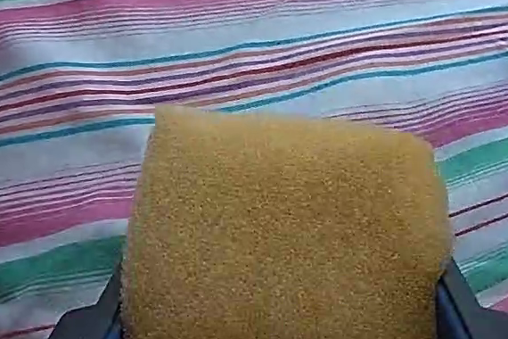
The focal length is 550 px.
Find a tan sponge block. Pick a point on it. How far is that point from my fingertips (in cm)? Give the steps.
Where the fingertips would meet: at (285, 255), depth ≈ 13.1 cm
Tan sponge block: at (285, 245), depth ≈ 10.2 cm
Ahead = object depth - fingertip depth = 10.2 - 13.1 = -2.9 cm
Right of the fingertips ≈ 0.0 cm
Down from the fingertips ≈ -1.0 cm
Total distance = √(ahead² + right² + down²) = √((-2.9)² + 0.0² + (-1.0)²) = 3.1 cm
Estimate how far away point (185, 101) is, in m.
0.22
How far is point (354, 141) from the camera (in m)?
0.12
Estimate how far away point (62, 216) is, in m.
0.17
